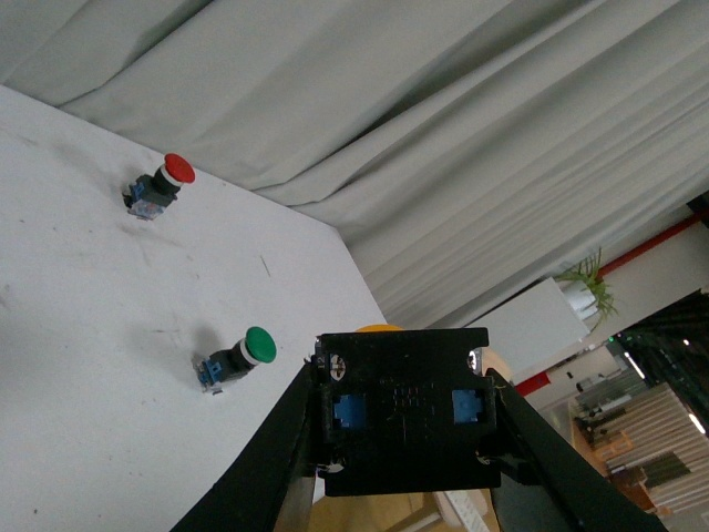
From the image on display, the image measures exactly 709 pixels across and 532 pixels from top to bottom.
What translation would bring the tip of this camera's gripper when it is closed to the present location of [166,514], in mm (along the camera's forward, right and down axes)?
(227, -150, 161)

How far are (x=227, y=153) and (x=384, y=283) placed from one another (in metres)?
0.694

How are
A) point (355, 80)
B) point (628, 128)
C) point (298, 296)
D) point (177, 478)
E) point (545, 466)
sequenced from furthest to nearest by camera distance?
point (628, 128) → point (298, 296) → point (355, 80) → point (177, 478) → point (545, 466)

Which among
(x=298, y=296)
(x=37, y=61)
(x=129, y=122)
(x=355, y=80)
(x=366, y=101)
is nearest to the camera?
(x=37, y=61)

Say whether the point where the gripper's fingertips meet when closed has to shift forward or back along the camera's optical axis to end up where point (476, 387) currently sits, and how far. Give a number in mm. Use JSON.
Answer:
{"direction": "back", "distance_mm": 17}

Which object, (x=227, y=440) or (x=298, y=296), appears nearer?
(x=227, y=440)

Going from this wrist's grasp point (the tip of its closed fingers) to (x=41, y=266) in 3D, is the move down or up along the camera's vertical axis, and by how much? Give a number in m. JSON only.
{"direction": "up", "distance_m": 0.026}

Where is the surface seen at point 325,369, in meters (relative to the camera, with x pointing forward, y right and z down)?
(0.086, -0.006, 0.019)

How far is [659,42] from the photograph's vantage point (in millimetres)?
817

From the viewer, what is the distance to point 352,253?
1097mm

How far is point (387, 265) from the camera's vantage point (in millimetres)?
1166

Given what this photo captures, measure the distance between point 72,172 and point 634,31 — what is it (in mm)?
939

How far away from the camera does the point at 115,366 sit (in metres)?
0.361

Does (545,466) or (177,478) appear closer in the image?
(545,466)

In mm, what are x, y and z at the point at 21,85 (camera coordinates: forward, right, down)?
(433, -329, -184)

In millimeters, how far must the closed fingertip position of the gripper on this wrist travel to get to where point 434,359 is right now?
18

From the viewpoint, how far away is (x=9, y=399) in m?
0.283

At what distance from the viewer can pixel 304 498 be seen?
77mm

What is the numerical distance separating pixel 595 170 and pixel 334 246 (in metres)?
0.770

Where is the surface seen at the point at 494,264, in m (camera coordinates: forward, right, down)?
(1.495, 0.474, -0.028)

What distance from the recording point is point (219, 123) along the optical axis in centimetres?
57.8

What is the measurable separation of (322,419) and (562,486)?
4.1cm

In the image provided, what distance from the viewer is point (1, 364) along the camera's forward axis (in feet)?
0.953

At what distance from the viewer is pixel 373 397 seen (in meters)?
0.084

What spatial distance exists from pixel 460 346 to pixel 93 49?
48.3cm

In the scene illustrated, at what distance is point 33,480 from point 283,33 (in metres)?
0.461

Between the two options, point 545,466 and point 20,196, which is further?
point 20,196
